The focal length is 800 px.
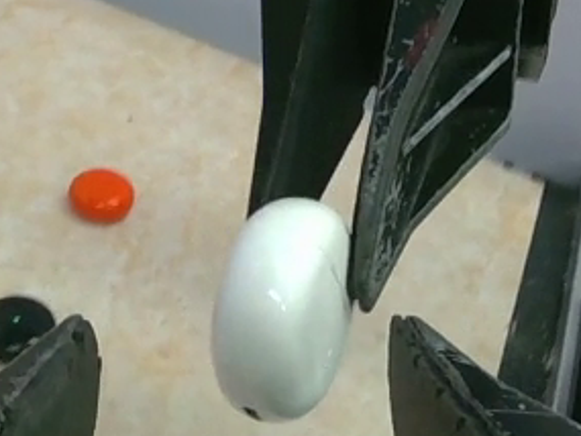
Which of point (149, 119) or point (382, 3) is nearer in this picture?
point (382, 3)

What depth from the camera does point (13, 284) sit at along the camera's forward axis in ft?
1.72

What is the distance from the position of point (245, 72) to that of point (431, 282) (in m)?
0.30

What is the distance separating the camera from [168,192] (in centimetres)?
63.4

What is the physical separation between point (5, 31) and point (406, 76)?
0.67 meters

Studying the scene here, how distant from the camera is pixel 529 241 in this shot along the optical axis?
0.70 m

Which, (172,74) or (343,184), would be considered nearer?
(343,184)

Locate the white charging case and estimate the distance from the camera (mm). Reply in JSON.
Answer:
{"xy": [282, 310], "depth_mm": 155}

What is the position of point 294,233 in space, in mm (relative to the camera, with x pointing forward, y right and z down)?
(162, 1, 3)

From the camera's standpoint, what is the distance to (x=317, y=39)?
7.31 inches

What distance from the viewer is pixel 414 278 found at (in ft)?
2.07

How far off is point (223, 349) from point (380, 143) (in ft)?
0.18

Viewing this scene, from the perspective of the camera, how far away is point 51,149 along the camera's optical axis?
639 mm

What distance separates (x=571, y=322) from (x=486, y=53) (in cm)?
47.1

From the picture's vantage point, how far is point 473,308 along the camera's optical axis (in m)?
0.62

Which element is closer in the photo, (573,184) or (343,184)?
(343,184)

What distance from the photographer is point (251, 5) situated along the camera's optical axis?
0.86 meters

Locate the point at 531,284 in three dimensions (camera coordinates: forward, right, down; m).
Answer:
(0.666, 0.197, 0.055)
